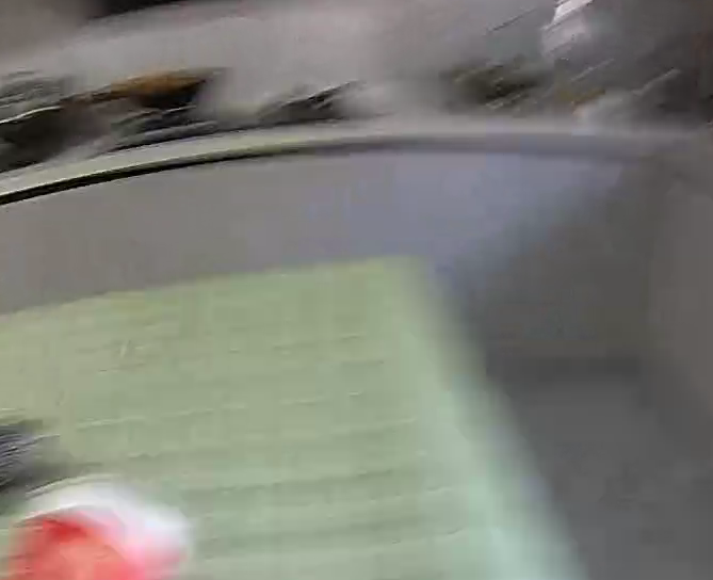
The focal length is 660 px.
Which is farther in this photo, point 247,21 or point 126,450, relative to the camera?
point 247,21

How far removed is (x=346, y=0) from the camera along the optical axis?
1.763 metres

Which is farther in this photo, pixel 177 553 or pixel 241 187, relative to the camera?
pixel 241 187

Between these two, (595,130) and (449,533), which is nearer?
(449,533)

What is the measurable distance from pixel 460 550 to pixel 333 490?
0.085 meters

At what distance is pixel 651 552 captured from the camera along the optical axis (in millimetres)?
1191

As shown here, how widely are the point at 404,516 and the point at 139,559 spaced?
13.2cm

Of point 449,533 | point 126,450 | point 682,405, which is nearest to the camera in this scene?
point 449,533

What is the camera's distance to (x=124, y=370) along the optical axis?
0.481 meters

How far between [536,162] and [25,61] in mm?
1598

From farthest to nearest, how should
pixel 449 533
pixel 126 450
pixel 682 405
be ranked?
pixel 682 405 → pixel 126 450 → pixel 449 533

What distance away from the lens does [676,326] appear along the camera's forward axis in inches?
59.49

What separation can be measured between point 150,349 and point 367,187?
1118mm

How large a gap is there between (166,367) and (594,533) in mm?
1102

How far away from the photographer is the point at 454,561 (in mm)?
275

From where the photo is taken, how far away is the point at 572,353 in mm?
1783

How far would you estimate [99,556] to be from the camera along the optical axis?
24.0 cm

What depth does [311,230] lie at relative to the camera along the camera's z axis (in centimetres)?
160.5

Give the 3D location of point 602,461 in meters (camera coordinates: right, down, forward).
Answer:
(0.598, 0.393, 1.478)

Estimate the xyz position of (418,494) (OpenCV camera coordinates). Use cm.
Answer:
(3.2, 10.4, 32.6)

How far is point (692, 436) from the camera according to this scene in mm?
1449

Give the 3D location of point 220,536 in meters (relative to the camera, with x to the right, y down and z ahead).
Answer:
(-0.070, 0.121, 0.309)

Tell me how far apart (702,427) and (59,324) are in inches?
55.64
